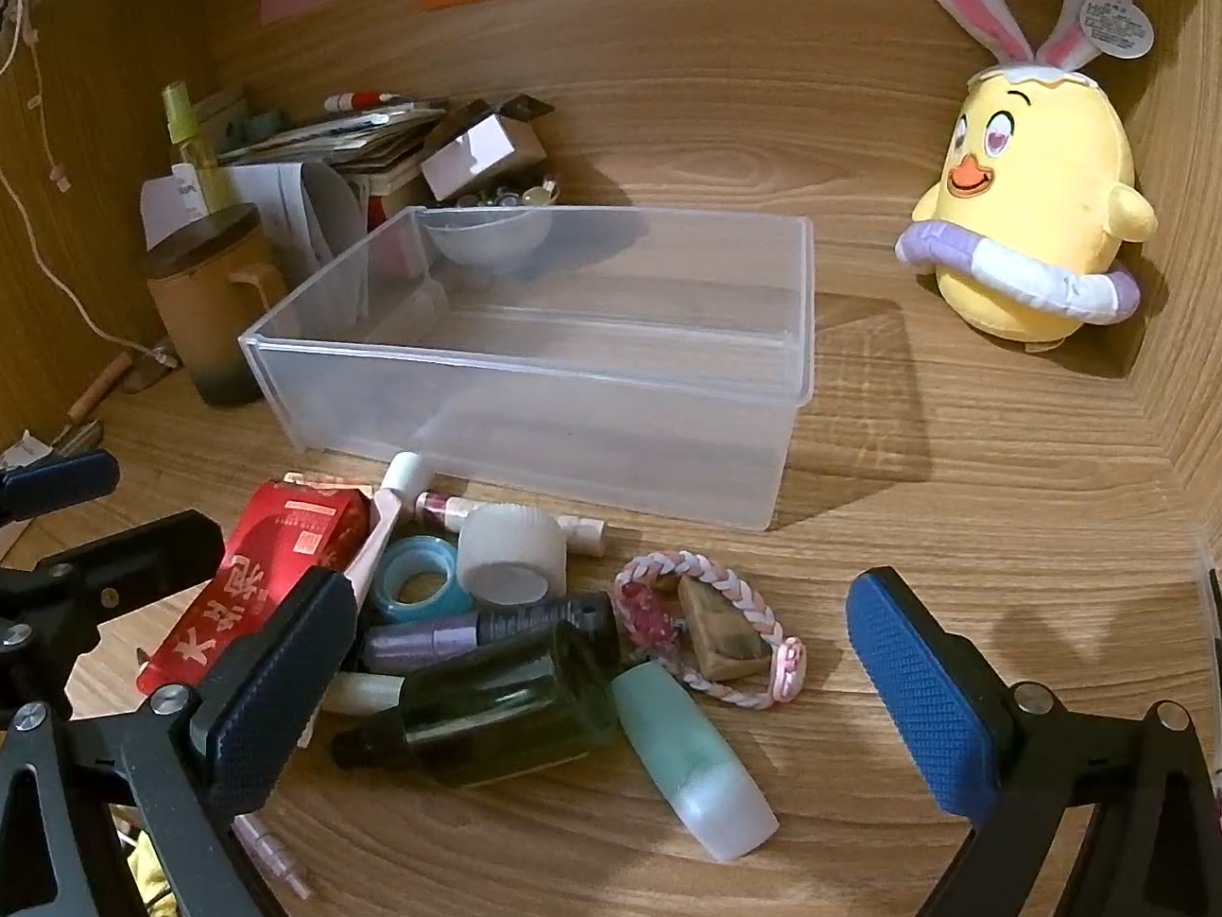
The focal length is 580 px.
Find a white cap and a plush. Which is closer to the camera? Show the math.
White cap: at (511, 554), depth: about 19.5 cm
Plush: at (1036, 209), depth: about 23.1 cm
Compare the depths: 19.5 < 23.1
Answer: white cap
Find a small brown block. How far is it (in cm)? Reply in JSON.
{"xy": [729, 630], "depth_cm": 18.2}
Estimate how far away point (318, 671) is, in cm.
8.6
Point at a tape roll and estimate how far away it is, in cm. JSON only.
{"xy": [417, 578], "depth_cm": 22.3}
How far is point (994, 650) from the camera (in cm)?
16.6
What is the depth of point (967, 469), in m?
0.236
